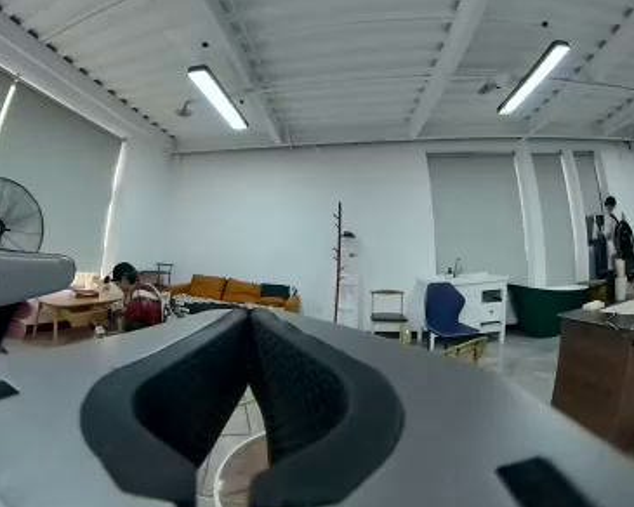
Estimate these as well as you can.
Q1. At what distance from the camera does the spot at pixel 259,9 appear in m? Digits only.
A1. 1.41

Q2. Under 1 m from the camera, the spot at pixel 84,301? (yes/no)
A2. No.

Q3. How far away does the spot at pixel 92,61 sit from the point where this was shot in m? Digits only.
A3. 1.57

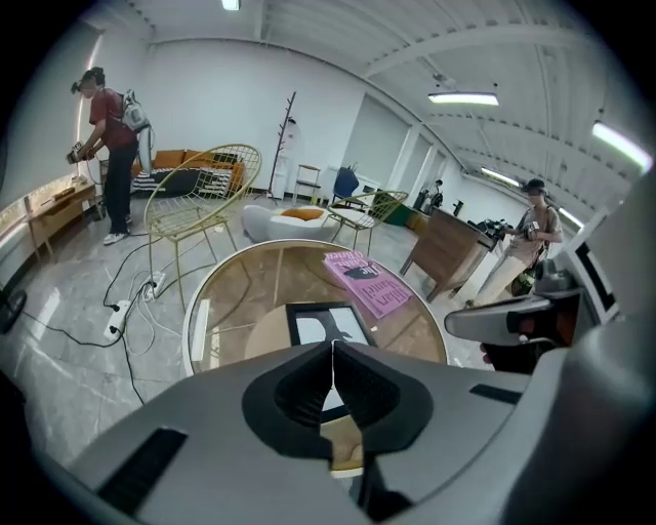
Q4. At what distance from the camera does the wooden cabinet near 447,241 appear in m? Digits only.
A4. 1.12

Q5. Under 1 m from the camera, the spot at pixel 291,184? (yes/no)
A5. No.

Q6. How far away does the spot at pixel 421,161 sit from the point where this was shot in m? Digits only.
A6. 3.41

